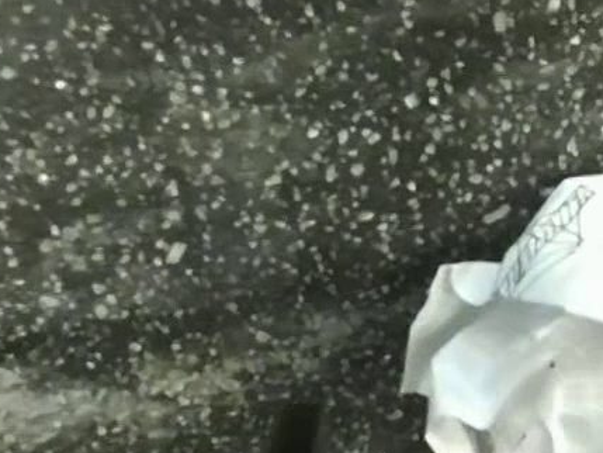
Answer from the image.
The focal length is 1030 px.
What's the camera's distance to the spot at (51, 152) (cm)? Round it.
23 centimeters.
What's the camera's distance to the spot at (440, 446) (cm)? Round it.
21 centimeters.
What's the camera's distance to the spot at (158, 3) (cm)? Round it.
21 centimeters.
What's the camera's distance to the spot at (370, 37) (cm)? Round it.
22 centimeters.
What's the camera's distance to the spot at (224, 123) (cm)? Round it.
22 centimeters.
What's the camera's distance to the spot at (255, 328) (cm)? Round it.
24 centimeters.
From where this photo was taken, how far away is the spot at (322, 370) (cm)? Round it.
25 centimeters.
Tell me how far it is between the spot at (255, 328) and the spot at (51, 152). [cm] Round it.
6 centimeters.
